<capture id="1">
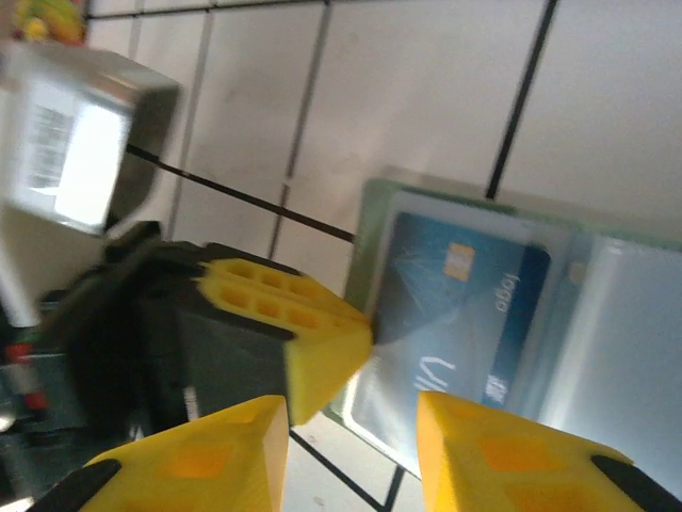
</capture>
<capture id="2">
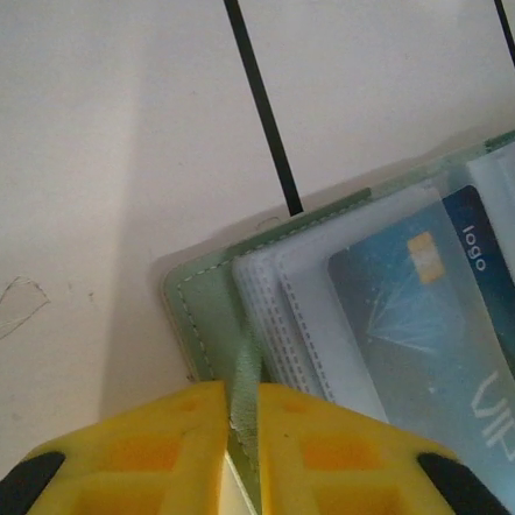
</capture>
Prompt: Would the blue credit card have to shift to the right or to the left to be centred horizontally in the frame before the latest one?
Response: left

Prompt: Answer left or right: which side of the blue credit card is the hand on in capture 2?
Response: left

